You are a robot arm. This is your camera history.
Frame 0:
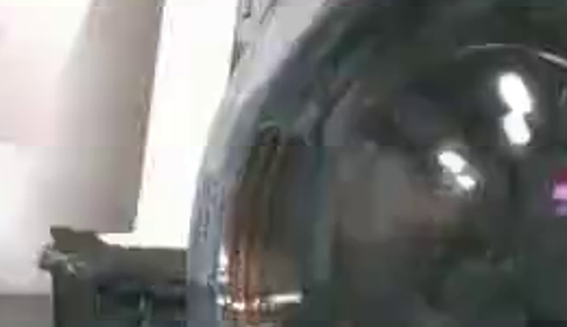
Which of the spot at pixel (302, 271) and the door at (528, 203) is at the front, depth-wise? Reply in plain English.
The spot at pixel (302, 271) and the door at (528, 203) differ in depth, and the closer of them is the door at (528, 203).
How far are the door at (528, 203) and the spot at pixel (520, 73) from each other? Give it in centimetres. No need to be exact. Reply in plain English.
In the real scene, the door at (528, 203) and the spot at pixel (520, 73) are separated by 9 cm, point to point.
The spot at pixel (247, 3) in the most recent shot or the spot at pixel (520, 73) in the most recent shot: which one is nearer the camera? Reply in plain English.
Of the two, the spot at pixel (247, 3) in the most recent shot and the spot at pixel (520, 73) in the most recent shot, the one nearest the camera is the spot at pixel (520, 73) in the most recent shot.
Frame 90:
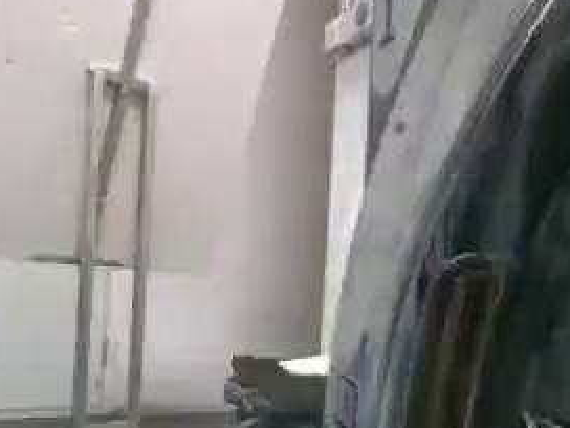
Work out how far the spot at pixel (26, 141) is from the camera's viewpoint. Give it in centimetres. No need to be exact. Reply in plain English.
The image puts the spot at pixel (26, 141) at a depth of 136 cm.
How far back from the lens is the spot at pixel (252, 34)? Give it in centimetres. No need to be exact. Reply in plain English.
The scene depth at the spot at pixel (252, 34) is 161 cm.
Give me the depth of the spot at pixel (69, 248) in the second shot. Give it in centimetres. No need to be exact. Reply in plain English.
The depth of the spot at pixel (69, 248) in the second shot is 141 cm.
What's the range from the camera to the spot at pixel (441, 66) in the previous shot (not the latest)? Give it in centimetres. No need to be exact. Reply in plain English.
From the lens, the spot at pixel (441, 66) in the previous shot (not the latest) is about 55 cm away.
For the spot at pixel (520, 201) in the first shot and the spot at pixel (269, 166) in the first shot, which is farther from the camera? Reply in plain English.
As for the spot at pixel (520, 201) in the first shot and the spot at pixel (269, 166) in the first shot, the farther away is the spot at pixel (269, 166) in the first shot.
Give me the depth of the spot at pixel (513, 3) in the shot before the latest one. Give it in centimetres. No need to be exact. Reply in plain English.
The distance from the camera to the spot at pixel (513, 3) in the shot before the latest one comes out to 49 cm.
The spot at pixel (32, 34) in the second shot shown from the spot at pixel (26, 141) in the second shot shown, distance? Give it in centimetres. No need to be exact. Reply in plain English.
The direct distance between the spot at pixel (32, 34) in the second shot shown and the spot at pixel (26, 141) in the second shot shown works out to 19 cm.
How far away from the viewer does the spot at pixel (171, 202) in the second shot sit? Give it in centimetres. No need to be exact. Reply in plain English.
From the look of it, the spot at pixel (171, 202) in the second shot is 153 cm from the camera.
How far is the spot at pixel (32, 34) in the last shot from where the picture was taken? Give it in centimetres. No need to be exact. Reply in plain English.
Seen from the camera, the spot at pixel (32, 34) in the last shot lies at a depth of 136 cm.
